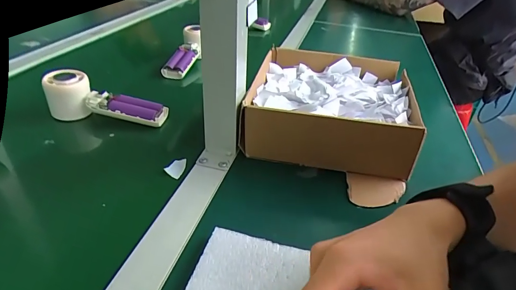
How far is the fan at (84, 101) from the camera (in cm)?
48.5
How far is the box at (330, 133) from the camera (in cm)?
47.3
